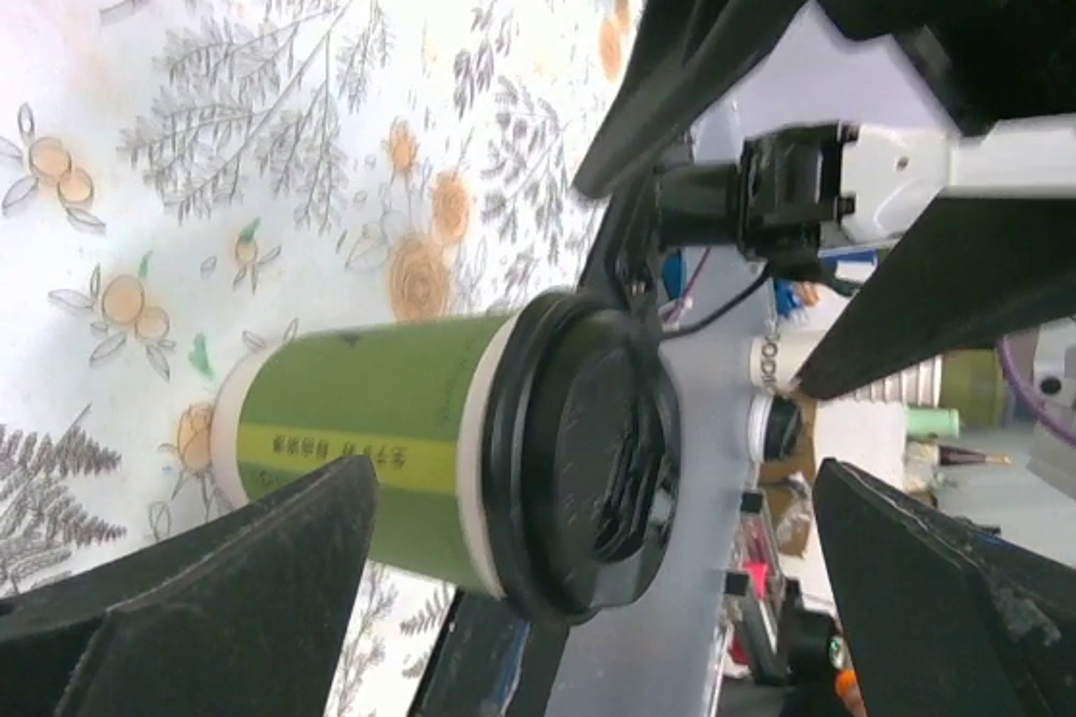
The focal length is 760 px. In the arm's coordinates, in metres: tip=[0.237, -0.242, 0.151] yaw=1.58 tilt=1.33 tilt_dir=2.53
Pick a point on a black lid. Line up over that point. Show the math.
Black lid: at (581, 473)
Spot straight below the gripper: (143, 456)
Offset right in the picture ≈ 0.028 m
Offset up in the picture ≈ -0.002 m
Picture right, in the arm's axes = (cos(yaw), sin(yaw)) = (cos(1.58), sin(1.58)) = (-0.009, 1.000)
Picture up, in the arm's axes = (-sin(yaw), cos(yaw)) = (-1.000, -0.009)
Move = offset right * picture right + offset up * picture up = 0.028 * (-0.009, 1.000) + (-0.002) * (-1.000, -0.009) = (0.002, 0.028) m
New position = tip + move = (0.237, -0.242) + (0.002, 0.028) = (0.239, -0.214) m
Length of the move = sqrt(0.002^2 + 0.028^2) = 0.028 m
Lined up before moving (within 0.02 m)? 0.028 >= 0.02, so no
